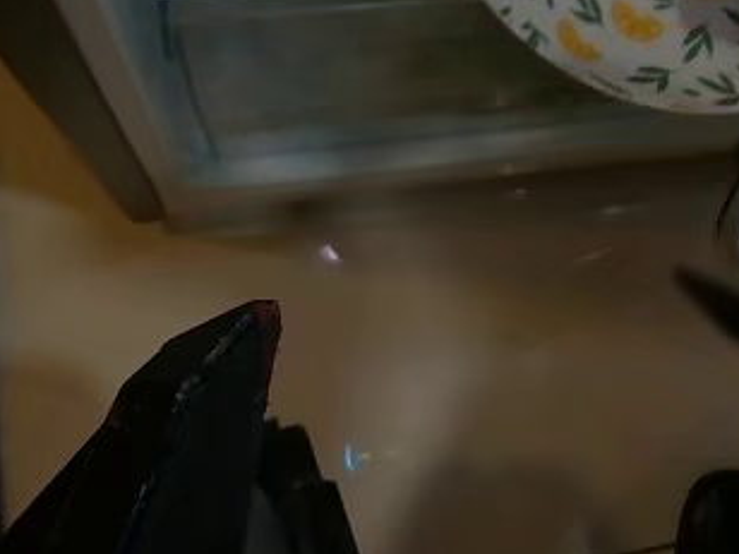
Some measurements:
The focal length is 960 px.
From the viewpoint of this photo, the spot at pixel <269, 10> is 264 mm away.
From the viewpoint of this photo, the spot at pixel <176, 25> is 267 mm away.
From the viewpoint of this photo, the spot at pixel <173, 476> is 80 mm away.
From the viewpoint of this photo, the spot at pixel <80, 10> is 212 mm away.
From the viewpoint of this photo, the spot at pixel <226, 454> is 94 mm away.
From the viewpoint of this photo, the spot at pixel <730, 245> is 172 mm away.
The z-distance from the camera to the spot at pixel <296, 507> is 234 mm.
distance from the spot at pixel <176, 25> to the spot at pixel <80, 10> is roughly 56 mm
